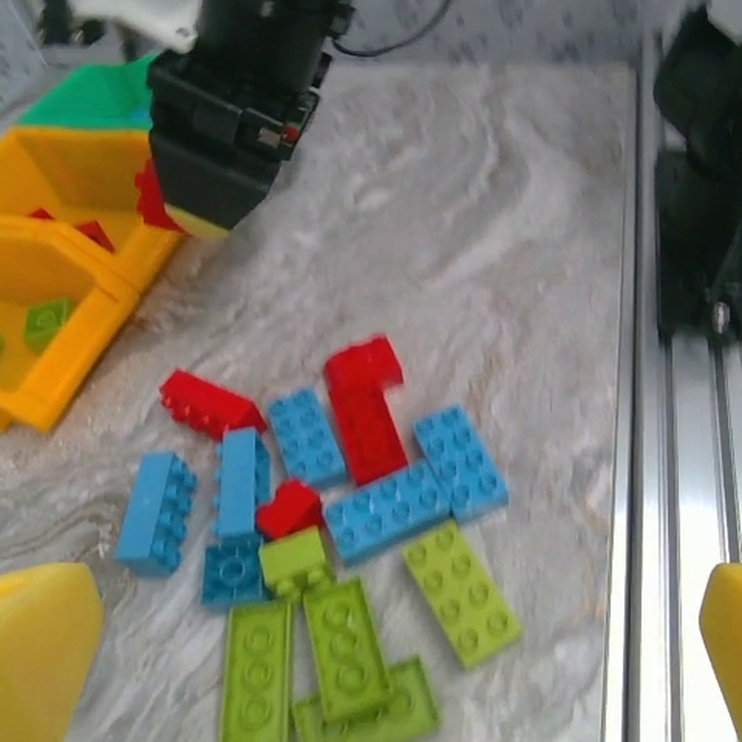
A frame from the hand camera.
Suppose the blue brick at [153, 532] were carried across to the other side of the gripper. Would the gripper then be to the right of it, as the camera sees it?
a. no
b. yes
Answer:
a. no
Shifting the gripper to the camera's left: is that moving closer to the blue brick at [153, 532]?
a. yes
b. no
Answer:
a. yes
